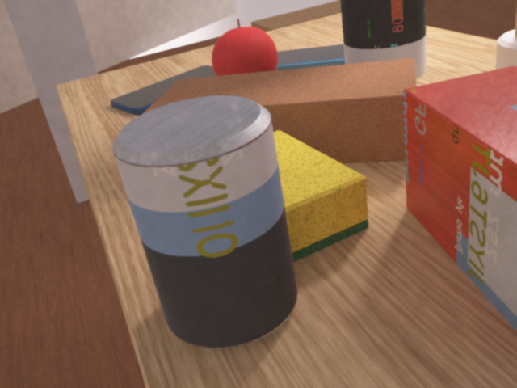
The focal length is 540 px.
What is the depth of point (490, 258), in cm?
25.9
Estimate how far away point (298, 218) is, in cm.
31.3
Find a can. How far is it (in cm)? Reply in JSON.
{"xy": [211, 217], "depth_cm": 23.0}
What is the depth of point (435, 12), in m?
4.439
